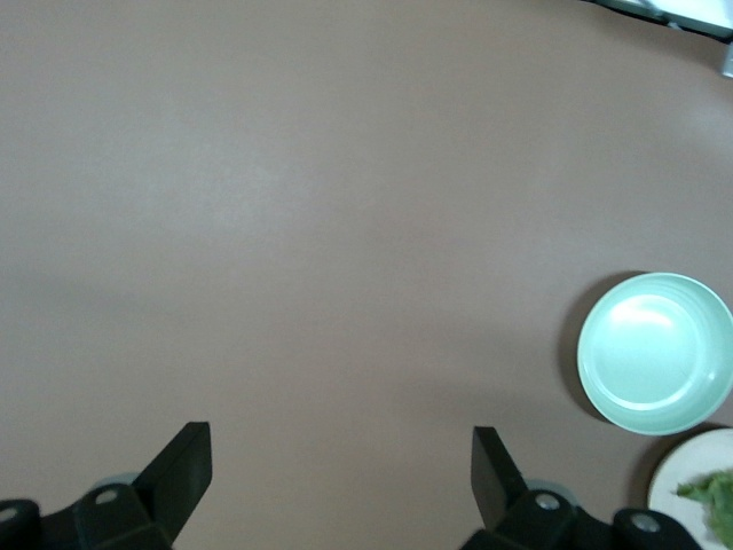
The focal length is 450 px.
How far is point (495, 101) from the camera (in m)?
0.535
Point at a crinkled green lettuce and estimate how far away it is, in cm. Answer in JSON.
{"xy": [714, 492], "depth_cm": 55.1}
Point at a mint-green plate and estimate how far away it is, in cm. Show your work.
Position in the image: (655, 344)
Endpoints: (655, 273), (655, 434)
Size in the image = 434 - 273 = 161 px
Actual size ~ 19.8 cm
Distance from the camera = focal length * actual size / size in the image = 450 * 19.8 / 161 = 55.3 cm
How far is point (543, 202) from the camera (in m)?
0.543
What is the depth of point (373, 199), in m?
0.539
